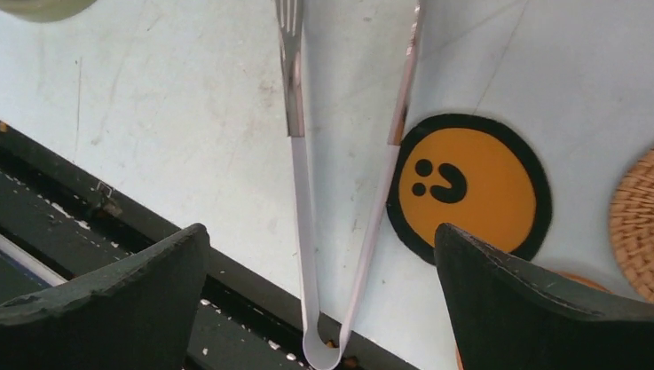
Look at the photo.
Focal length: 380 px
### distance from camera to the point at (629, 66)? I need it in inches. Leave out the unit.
7.3

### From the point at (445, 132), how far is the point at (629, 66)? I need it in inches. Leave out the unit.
3.5

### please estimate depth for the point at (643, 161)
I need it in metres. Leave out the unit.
0.183

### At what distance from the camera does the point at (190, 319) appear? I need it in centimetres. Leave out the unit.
13.0

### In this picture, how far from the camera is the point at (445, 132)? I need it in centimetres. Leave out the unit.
20.9

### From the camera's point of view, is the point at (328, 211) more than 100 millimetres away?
yes

